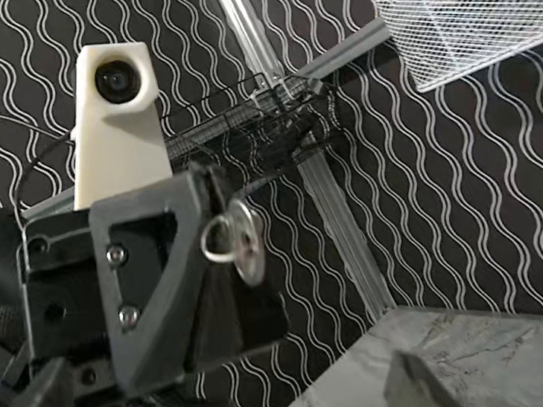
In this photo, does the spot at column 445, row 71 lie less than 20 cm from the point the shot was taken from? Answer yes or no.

No

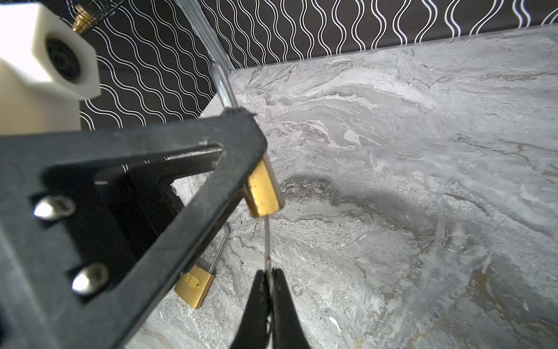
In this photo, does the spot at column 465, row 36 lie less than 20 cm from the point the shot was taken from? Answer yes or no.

No

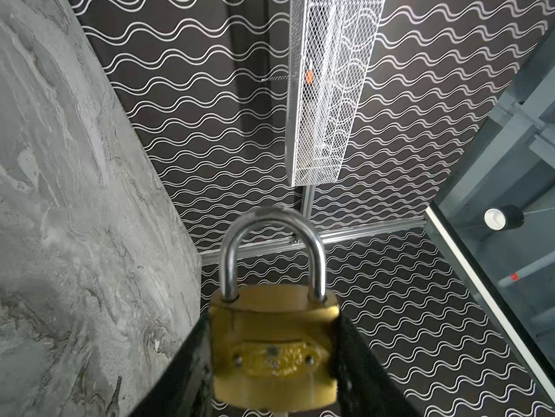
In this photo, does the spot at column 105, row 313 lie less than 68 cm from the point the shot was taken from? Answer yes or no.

Yes

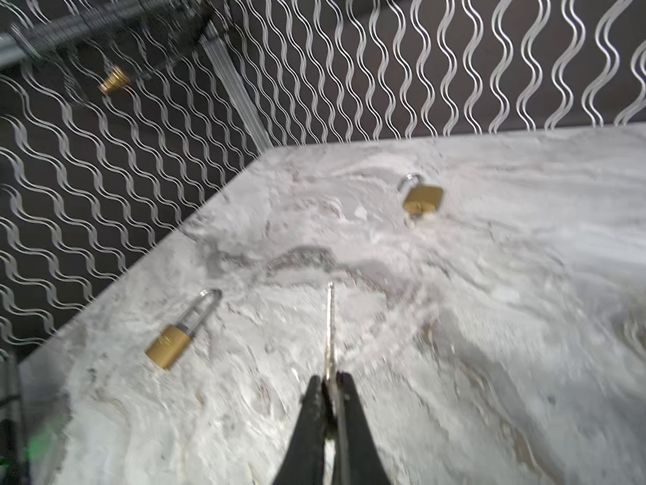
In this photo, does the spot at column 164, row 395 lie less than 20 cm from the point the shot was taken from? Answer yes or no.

No

